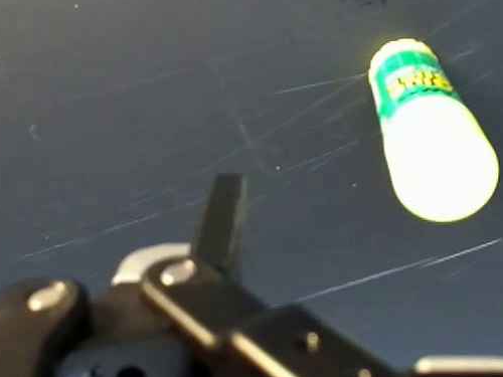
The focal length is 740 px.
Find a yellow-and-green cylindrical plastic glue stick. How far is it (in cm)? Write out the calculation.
Pixel: (443, 163)
Endpoints: (383, 140), (475, 118)
Size in pixels = sqrt((475 - 383)^2 + (140 - 118)^2) = 95 px
True size ≈ 2.8 cm
Distance = focal length * true size / size in pixels = 740 * 2.8 / 95 = 21.8 cm
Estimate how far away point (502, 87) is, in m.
0.319
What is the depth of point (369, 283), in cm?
35.2
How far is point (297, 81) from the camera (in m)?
0.320
